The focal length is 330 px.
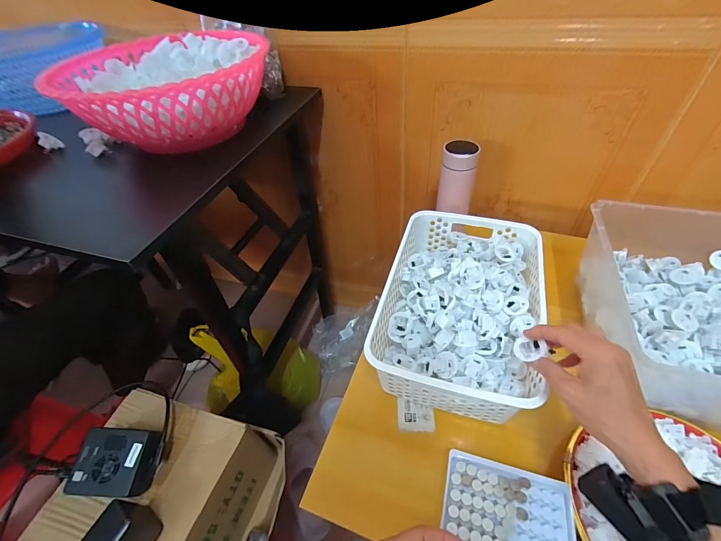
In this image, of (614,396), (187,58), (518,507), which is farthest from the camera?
(187,58)

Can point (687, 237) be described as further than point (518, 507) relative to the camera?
Yes

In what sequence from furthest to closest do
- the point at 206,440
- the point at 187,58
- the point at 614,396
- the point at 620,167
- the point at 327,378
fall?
the point at 327,378 > the point at 620,167 > the point at 187,58 > the point at 206,440 > the point at 614,396

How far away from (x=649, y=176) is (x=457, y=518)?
0.650m

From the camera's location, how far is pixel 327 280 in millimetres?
986

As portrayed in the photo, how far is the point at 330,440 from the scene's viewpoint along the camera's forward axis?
439mm

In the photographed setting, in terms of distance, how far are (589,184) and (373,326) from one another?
532 mm

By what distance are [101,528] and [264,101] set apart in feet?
2.178

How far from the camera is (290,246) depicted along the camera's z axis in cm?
73.1

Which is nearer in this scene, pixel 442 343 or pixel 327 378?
pixel 442 343

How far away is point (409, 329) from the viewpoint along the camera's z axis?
1.513ft

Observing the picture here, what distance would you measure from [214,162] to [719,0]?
2.660 ft

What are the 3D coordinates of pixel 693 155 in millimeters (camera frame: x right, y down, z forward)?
(562, -194, 548)

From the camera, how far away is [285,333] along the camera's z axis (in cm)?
78.3

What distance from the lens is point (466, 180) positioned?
605 mm

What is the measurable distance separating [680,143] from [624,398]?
524mm

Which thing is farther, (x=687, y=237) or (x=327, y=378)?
(x=327, y=378)

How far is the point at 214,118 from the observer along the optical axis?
46.2 centimetres

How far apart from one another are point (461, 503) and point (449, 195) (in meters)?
0.485

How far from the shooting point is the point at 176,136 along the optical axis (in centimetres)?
46.3

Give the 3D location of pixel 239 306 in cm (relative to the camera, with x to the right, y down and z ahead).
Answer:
(-21.1, 6.3, 58.7)

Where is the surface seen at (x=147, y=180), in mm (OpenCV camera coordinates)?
(-386, -163, 609)

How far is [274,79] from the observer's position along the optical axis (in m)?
0.614
